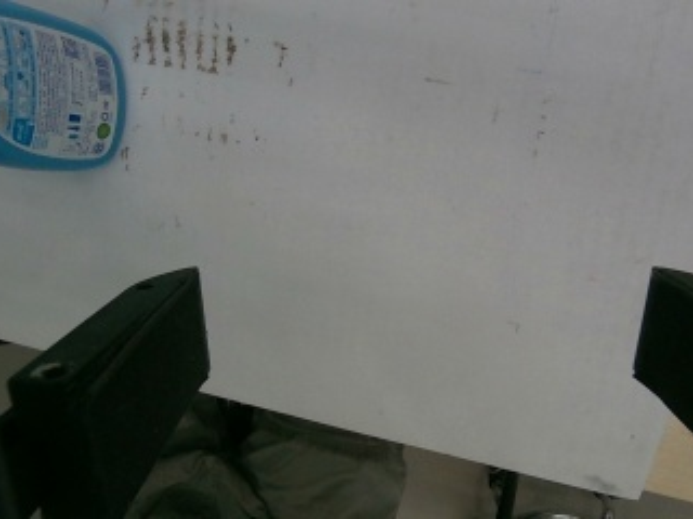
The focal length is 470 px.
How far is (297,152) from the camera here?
0.301 meters

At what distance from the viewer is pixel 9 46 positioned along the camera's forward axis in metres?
0.241

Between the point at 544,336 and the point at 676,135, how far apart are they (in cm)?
13.6

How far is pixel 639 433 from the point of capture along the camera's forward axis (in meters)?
0.282

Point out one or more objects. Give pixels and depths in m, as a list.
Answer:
- printed label (20,91): 0.250 m

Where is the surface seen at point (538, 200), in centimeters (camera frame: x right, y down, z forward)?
(11.3, -3.5, 27.1)

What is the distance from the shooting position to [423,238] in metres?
0.292

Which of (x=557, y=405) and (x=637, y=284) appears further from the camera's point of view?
(x=557, y=405)

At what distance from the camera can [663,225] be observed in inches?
10.12

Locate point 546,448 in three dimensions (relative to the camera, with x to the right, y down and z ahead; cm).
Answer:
(13.1, 12.4, 29.8)

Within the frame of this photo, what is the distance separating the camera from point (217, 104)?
1.012 feet

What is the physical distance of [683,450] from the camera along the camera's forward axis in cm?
28.1

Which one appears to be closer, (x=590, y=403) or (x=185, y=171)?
(x=590, y=403)

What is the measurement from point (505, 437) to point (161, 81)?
326mm

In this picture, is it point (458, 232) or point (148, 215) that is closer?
point (458, 232)

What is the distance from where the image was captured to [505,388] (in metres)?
0.298

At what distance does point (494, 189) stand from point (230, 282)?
0.186m

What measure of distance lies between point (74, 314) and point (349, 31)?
11.30 inches
